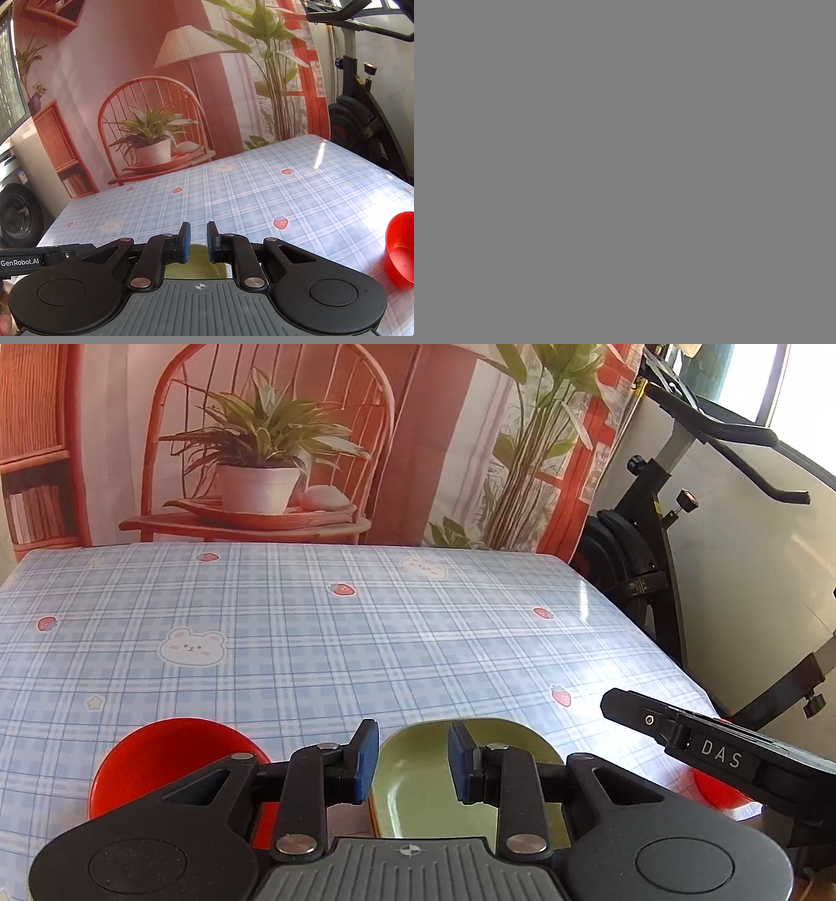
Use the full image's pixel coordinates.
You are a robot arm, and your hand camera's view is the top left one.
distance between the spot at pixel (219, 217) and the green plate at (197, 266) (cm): 14.6
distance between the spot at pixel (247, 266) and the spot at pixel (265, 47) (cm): 72.4
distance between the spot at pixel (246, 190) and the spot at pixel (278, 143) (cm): 25.9
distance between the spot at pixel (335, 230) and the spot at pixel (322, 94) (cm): 61.9
